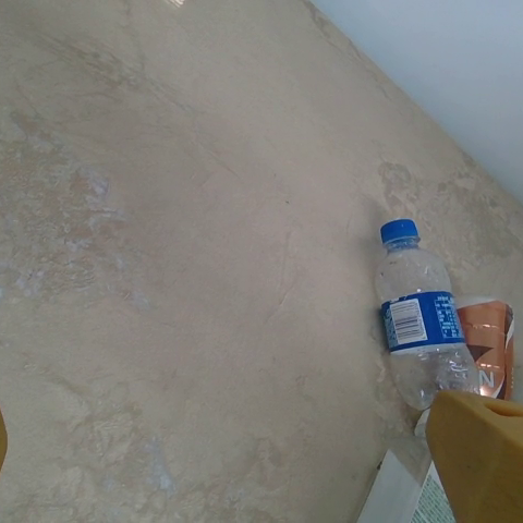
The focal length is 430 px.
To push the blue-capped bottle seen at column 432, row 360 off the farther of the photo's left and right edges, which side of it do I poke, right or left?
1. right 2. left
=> 1
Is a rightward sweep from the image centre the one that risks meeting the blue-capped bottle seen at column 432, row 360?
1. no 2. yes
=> 2
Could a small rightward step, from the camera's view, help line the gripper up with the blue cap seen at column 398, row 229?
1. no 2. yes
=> 2
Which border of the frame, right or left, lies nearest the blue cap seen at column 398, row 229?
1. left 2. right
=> 2
